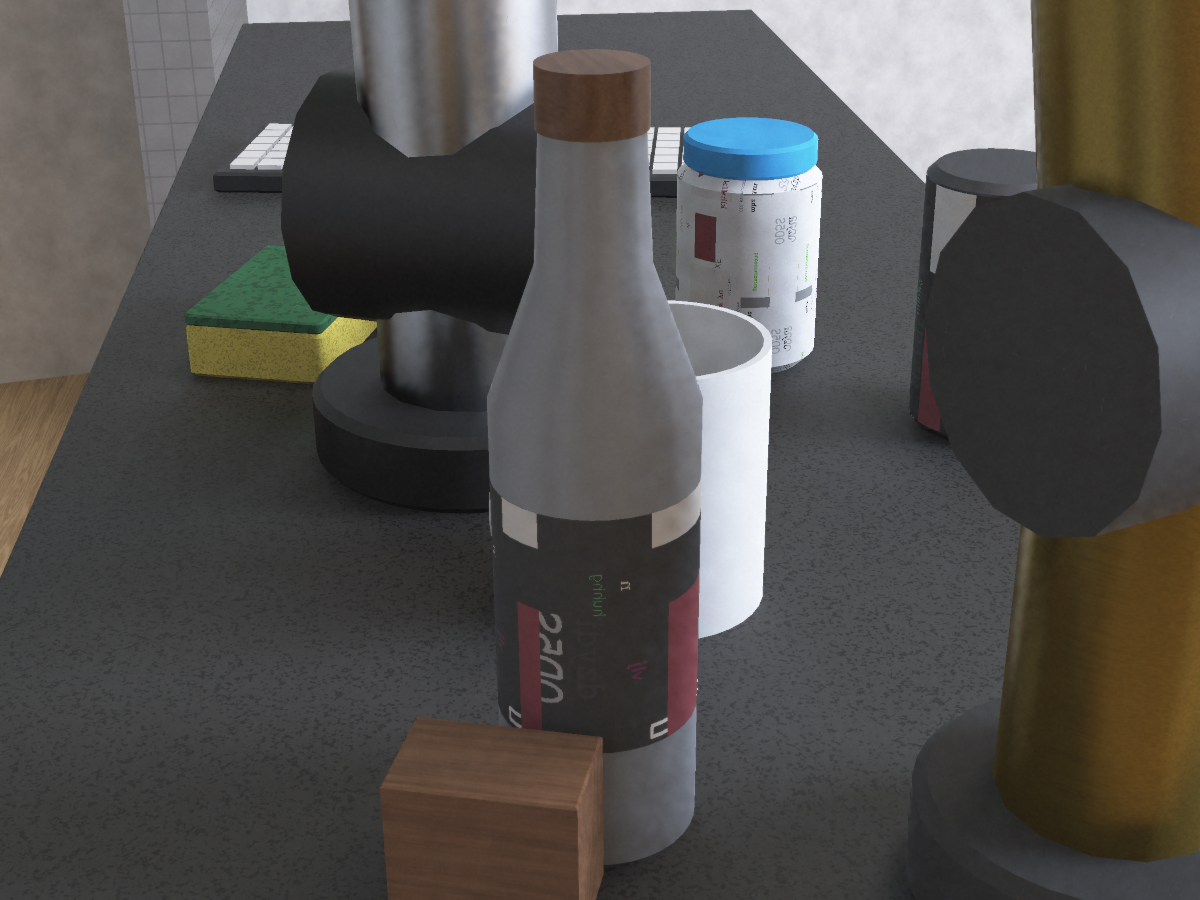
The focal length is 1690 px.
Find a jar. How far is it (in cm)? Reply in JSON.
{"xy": [752, 226], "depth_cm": 80.2}
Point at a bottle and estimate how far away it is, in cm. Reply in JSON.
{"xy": [599, 464], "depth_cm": 44.5}
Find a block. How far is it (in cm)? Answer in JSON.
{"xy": [493, 814], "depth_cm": 45.1}
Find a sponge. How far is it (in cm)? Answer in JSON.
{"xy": [266, 327], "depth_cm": 82.4}
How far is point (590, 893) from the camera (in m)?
0.47
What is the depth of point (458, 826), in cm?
45.5
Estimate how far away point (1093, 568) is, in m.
0.42
